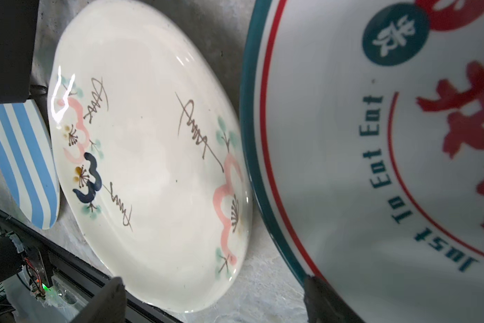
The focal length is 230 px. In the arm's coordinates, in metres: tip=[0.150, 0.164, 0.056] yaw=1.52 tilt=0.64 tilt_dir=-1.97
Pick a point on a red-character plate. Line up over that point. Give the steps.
Red-character plate: pixel (394, 130)
Going straight down, the gripper lands at: (244, 249)
Error right in the image ≈ 0.051 m
Error up in the image ≈ 0.059 m
Image right, in the arm's axes = (cos(yaw), sin(yaw)) = (cos(1.52), sin(1.52)) = (0.051, 0.999)
Image up, in the arm's axes = (-sin(yaw), cos(yaw)) = (-0.999, 0.051)
Move = error right · image right + error up · image up = 0.051 · (0.051, 0.999) + 0.059 · (-0.999, 0.051) = (-0.056, 0.054) m
Target = tip + move = (0.150, 0.164) + (-0.056, 0.054) = (0.094, 0.218) m
Distance to move = √((-0.056)² + 0.054²) = 0.078 m
Lined up already (within 0.02 m)? 0.078 ≥ 0.02, so no
